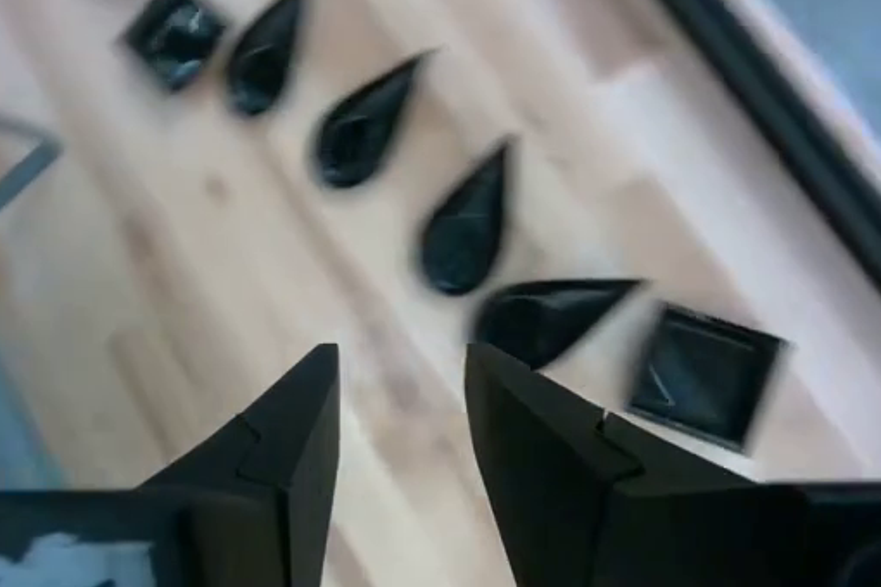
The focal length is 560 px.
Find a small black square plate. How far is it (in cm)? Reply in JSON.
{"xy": [707, 358], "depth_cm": 28.8}
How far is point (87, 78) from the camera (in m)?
0.399
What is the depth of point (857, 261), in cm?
28.1
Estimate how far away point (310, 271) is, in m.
0.354
